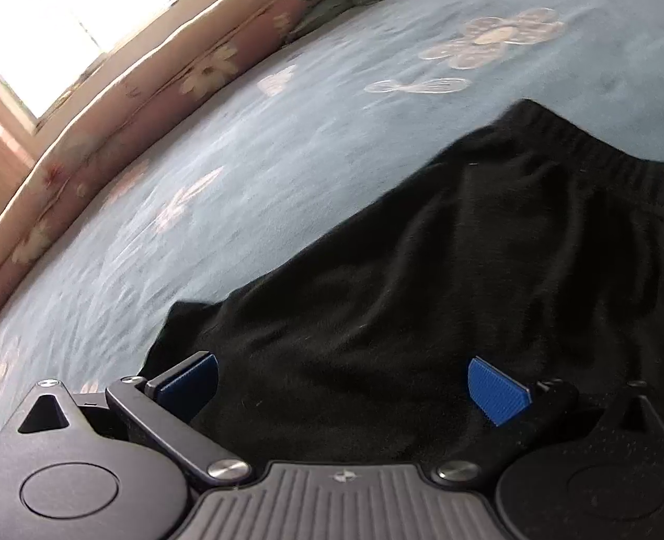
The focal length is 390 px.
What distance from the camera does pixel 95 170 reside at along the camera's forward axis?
2.807 feet

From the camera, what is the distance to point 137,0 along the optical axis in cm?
180.0

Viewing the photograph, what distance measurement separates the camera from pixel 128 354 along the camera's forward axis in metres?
0.297

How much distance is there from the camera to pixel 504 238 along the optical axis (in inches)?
6.21

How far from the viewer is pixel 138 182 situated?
0.660 meters

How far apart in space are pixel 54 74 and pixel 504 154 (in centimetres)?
284.8

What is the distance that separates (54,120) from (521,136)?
9.071 ft

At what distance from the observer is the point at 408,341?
0.162 m

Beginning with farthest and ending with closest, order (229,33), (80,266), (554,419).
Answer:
(229,33) → (80,266) → (554,419)

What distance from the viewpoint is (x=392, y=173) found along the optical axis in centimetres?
25.4

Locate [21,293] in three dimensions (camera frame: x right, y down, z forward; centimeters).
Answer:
(-83.2, 6.4, 78.8)

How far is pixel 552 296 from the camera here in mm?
133

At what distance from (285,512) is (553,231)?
148 mm

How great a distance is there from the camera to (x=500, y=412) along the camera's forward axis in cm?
9.8

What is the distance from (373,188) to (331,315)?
0.333 feet

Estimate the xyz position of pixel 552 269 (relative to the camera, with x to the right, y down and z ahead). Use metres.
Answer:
(0.088, 0.000, 0.137)

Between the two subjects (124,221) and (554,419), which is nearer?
(554,419)

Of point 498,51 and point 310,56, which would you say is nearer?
point 498,51

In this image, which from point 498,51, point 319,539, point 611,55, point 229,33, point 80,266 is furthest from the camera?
point 229,33

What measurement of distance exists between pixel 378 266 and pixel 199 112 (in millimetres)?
741

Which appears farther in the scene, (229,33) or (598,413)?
(229,33)

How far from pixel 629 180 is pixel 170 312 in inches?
11.22

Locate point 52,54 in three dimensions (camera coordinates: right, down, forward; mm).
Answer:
(-1868, -1408, 1757)
